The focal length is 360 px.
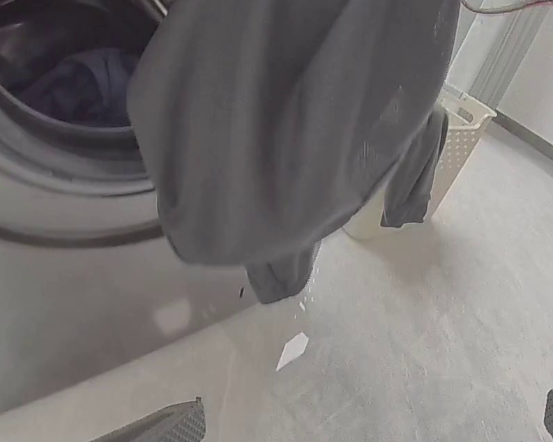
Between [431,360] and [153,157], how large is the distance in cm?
58.6

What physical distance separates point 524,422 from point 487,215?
75.2 cm

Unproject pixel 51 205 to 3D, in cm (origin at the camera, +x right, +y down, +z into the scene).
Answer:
(-19.3, -1.3, 29.7)

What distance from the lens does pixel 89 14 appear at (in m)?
0.45

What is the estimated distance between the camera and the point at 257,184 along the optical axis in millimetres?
237

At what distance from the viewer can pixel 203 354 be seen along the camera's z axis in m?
0.54

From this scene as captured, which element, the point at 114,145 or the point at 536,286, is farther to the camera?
the point at 536,286

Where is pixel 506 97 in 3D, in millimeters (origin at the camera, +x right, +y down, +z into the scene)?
(1517, -865, 2043)

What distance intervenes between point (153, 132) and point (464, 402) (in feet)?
2.05

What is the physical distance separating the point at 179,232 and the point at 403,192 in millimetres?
481

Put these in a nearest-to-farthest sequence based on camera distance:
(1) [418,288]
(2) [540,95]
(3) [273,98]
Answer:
(3) [273,98] < (1) [418,288] < (2) [540,95]

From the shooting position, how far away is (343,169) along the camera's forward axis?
8.39 inches

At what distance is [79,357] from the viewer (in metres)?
0.43

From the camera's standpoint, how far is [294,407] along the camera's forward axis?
500mm

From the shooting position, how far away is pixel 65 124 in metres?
0.33

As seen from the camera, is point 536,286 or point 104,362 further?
point 536,286

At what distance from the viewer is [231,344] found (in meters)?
0.56
